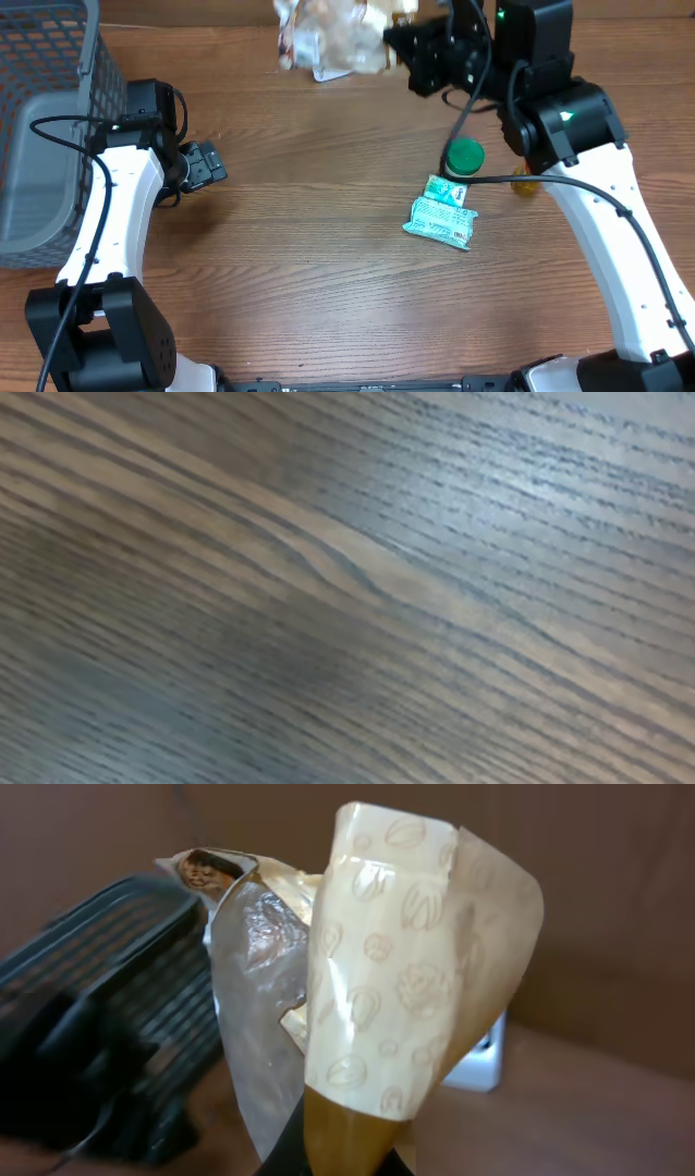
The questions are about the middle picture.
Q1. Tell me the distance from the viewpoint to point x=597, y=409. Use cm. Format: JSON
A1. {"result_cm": 19.5}

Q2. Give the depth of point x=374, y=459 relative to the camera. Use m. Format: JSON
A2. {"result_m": 0.194}

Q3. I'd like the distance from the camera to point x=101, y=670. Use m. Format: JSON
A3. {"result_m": 0.200}

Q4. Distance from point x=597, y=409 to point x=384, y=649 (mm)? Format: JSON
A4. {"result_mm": 91}

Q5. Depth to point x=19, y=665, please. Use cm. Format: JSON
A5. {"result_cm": 19.8}

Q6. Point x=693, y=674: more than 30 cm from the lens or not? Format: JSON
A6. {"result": false}

